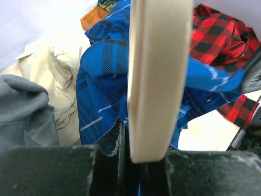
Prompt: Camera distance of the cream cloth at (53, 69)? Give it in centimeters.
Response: The cream cloth at (53, 69) has a depth from the camera of 46.0 cm.

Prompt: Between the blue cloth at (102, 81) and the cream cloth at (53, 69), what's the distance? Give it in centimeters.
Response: The segment joining the blue cloth at (102, 81) and the cream cloth at (53, 69) has a length of 36.0 cm.

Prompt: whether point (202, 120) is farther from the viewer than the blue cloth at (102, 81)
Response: Yes.

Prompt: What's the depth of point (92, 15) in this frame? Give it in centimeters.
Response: The depth of point (92, 15) is 60.8 cm.

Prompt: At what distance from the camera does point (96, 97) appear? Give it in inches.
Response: From where the picture was taken, point (96, 97) is about 7.1 in away.

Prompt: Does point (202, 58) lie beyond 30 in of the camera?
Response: No.

